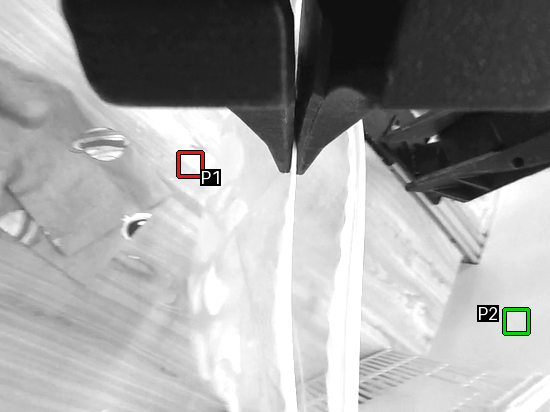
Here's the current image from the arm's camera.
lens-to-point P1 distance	0.41 metres.
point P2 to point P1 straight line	0.67 metres.
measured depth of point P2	0.64 metres.
